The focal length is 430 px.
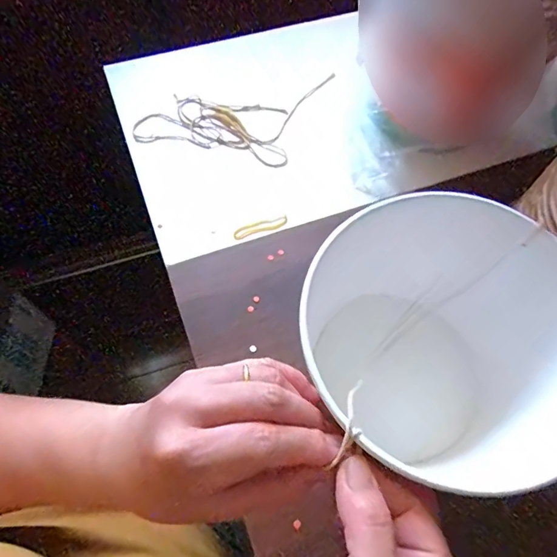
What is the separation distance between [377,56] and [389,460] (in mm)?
353

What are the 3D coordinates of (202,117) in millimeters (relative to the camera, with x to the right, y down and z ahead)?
(-85, -181, 485)

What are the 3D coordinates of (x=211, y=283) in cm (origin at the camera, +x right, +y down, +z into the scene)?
(-6.0, 0.5, 38.9)

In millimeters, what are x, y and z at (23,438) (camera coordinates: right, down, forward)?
(-151, 95, 255)

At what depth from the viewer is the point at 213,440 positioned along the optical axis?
18.5cm

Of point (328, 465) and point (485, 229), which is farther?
point (485, 229)

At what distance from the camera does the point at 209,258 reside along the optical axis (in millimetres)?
400

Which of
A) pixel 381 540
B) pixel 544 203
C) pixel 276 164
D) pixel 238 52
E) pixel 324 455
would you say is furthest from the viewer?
pixel 238 52

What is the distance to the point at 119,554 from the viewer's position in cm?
33.7

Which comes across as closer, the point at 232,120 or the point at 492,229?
the point at 492,229

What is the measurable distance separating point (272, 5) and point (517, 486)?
816 millimetres

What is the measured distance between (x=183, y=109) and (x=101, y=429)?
1.227 feet

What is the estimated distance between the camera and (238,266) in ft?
1.304

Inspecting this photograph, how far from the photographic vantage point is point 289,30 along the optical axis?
1.893ft

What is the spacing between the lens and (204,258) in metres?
0.399

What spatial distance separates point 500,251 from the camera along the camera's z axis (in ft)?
0.863

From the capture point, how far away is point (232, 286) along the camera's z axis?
0.387 metres

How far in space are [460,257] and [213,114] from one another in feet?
1.083

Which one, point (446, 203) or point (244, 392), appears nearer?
point (244, 392)

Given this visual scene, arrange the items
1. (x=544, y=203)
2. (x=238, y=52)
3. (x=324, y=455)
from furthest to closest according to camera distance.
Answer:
(x=238, y=52), (x=544, y=203), (x=324, y=455)

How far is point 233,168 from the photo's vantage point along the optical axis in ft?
1.514

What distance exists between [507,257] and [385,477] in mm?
149
